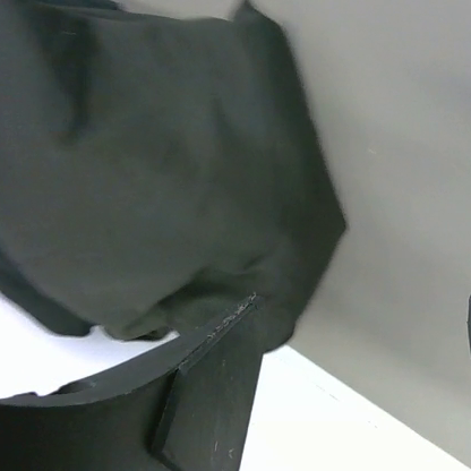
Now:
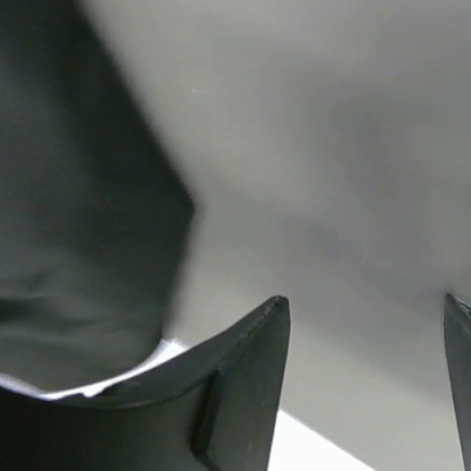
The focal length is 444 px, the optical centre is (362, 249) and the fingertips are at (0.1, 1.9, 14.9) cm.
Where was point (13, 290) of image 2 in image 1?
[224, 274]
